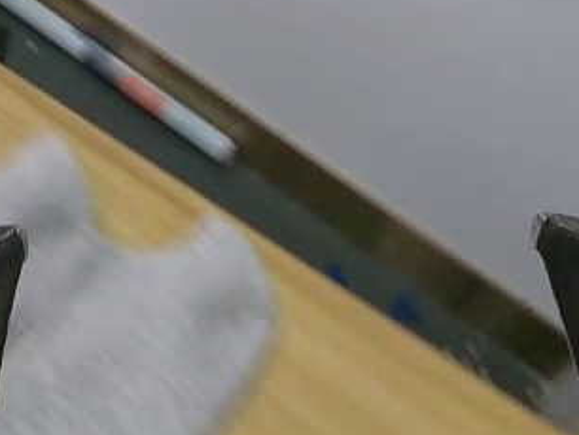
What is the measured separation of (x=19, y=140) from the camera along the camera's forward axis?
324mm

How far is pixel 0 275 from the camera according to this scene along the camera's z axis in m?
0.093

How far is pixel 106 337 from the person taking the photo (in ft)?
0.880

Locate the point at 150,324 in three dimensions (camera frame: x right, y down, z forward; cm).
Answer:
(-5.2, 4.0, 27.8)

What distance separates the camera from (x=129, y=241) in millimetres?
303

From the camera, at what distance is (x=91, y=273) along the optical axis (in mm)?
284

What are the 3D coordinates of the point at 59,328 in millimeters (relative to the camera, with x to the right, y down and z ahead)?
(-83, 40, 265)

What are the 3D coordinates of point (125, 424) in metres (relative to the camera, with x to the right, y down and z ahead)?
(-0.055, 0.069, 0.250)

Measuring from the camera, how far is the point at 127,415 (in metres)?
0.252

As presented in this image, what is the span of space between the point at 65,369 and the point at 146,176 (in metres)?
0.109

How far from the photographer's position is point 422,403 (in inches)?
11.54

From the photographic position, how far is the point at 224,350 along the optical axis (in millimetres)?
283

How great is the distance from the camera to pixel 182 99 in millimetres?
1303
